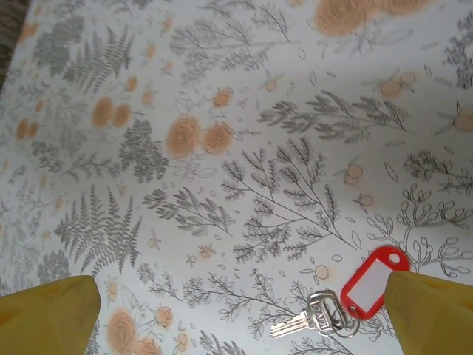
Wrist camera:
Gripper direction (vertical, image) to get away from the tiny silvery metal key: up.
To be horizontally centred in the photo, the tiny silvery metal key would need to move left.
In camera directions, the red tag seen at [362, 297] must be moved to the tiny silvery metal key seen at [315, 317] by 25 mm to the left, 17 mm down and 11 mm forward.
